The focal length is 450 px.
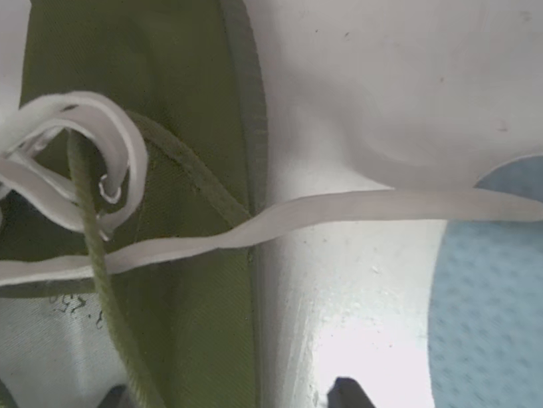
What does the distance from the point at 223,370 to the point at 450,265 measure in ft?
0.281

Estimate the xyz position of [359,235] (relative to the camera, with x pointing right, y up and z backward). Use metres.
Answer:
(0.029, -0.009, -0.172)

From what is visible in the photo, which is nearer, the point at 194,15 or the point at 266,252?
the point at 194,15

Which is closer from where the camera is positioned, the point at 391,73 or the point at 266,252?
the point at 391,73

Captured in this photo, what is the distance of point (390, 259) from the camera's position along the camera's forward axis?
170mm

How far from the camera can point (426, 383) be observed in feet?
0.569

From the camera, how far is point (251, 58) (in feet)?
0.550

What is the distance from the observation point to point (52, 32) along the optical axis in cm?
17.0

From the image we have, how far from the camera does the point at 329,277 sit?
17.7 centimetres

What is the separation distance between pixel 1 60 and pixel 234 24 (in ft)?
0.456

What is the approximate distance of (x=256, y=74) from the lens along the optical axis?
16.9cm

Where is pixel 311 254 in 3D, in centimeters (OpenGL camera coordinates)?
(1.3, -1.7, -17.7)

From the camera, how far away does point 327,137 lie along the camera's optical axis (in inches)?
6.65

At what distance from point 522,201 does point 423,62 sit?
0.049 metres

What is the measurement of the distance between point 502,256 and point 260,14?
11.1 centimetres

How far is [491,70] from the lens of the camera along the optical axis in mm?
153

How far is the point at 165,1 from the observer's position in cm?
15.7

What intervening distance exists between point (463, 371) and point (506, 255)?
0.124 feet

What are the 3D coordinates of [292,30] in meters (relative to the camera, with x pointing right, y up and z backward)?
(0.007, 0.061, -0.166)

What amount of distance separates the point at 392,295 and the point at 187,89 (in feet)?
0.324
